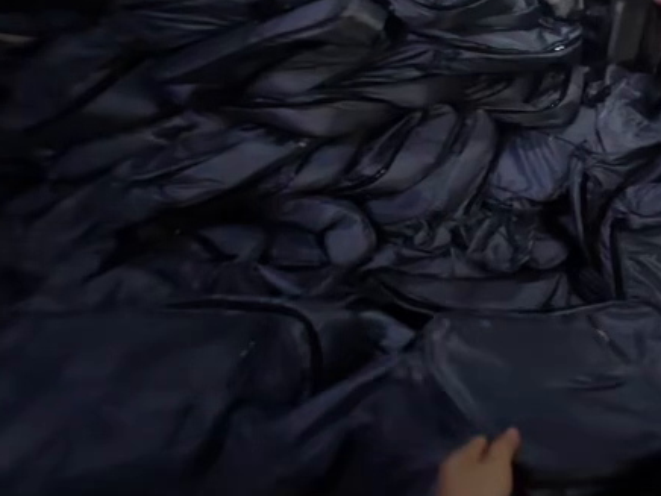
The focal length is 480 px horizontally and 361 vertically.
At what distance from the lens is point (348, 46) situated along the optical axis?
1.038 metres

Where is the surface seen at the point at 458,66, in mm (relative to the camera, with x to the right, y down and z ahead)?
(237, -525, 1019)

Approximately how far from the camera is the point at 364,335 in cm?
90.0

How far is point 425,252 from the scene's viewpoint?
3.447 feet

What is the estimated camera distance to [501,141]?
110.4cm

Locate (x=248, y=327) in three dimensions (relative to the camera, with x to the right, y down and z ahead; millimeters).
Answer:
(-111, 162, 955)

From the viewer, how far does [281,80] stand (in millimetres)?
1115

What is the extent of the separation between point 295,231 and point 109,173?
1.551ft

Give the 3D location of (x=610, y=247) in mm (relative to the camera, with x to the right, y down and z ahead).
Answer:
(537, 19, 899)

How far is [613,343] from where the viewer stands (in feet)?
2.371

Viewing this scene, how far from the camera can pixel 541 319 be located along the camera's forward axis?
741 mm

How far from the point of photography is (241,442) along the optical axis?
2.610ft

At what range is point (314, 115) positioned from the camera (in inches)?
43.80

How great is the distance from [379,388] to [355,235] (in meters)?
0.493

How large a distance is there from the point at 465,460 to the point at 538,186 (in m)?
0.770
